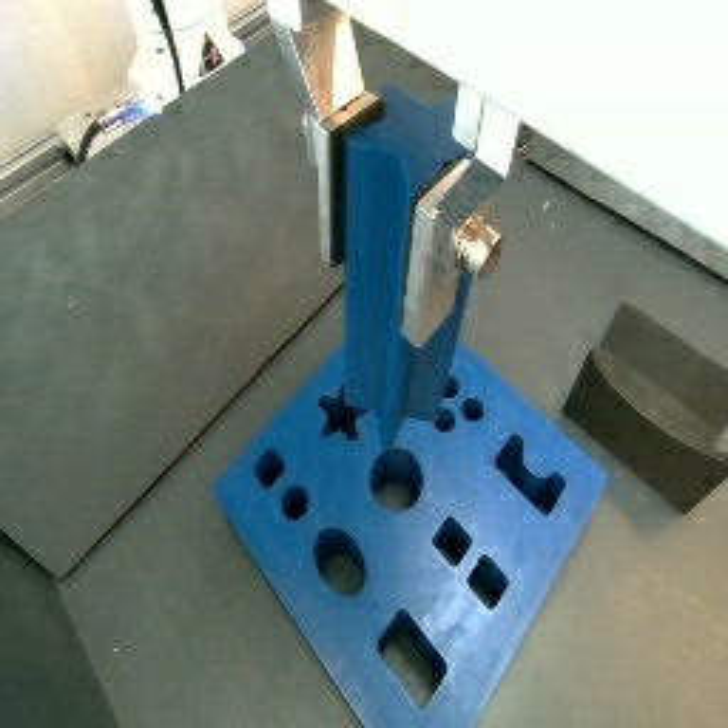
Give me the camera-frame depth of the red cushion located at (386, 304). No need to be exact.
No red cushion visible
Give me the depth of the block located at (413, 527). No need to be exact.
14 inches
